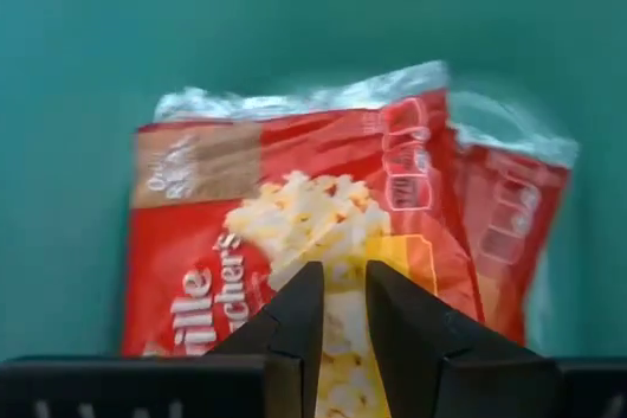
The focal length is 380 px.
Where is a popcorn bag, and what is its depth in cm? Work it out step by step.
Location: (286, 181)
Endpoints: (130, 274), (465, 237)
Span in pixels = √((465 - 130)² + (274 - 237)²) = 337 px
True span ≈ 10.5 cm
Depth = focal length × true span / span in pixels = 380 × 10.5 / 337 = 11.8 cm
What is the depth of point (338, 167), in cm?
12.3
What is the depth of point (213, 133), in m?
0.129
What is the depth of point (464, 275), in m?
0.115
